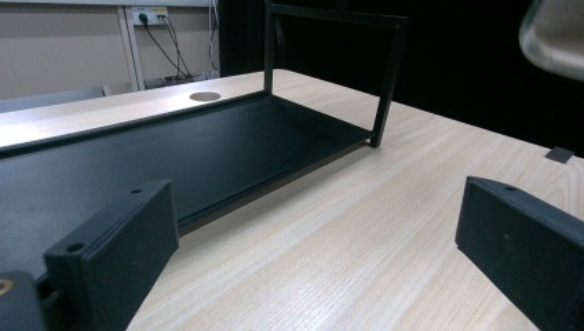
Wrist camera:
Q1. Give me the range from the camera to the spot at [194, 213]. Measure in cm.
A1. 21.4 centimetres

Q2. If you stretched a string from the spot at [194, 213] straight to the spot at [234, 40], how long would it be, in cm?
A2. 130.1 centimetres

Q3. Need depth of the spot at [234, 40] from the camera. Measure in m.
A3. 1.352 metres

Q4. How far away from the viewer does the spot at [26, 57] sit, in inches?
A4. 47.3 inches

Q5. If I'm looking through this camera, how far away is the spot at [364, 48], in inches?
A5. 40.5 inches

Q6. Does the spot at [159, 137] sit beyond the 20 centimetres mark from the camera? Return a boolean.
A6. true

